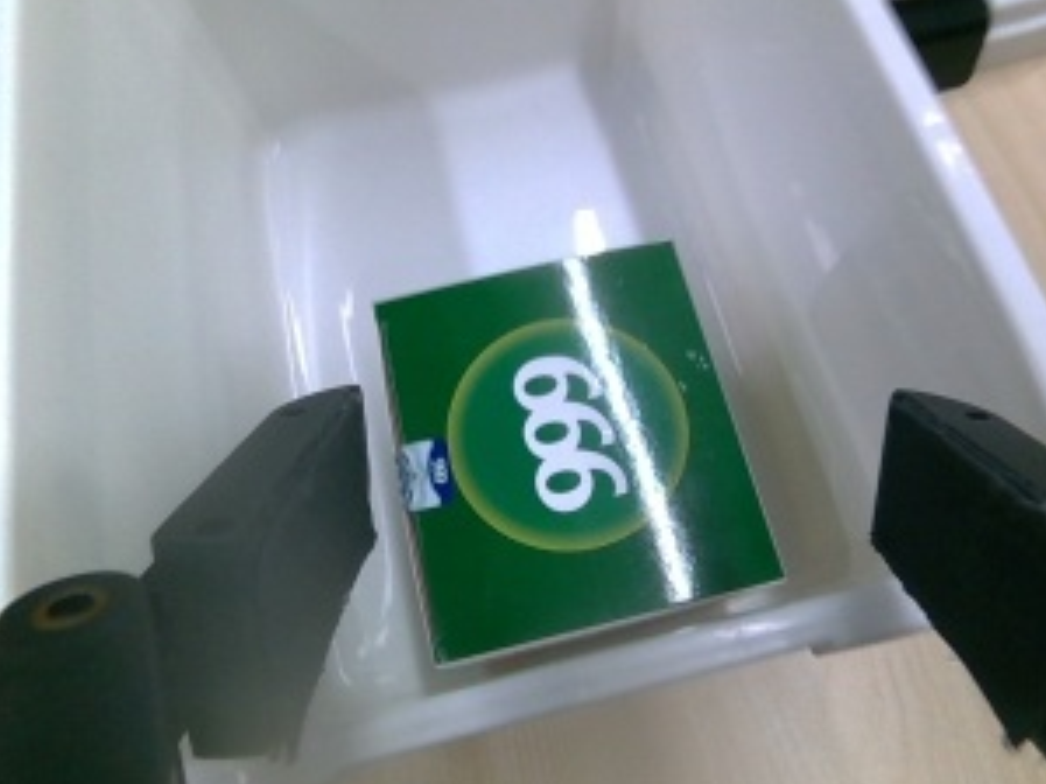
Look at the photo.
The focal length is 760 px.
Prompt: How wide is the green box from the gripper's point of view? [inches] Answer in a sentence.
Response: The green box is approximately 3.0 inches in width.

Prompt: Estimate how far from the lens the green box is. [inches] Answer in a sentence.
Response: Measured from the camera, the green box is 6.6 inches away.

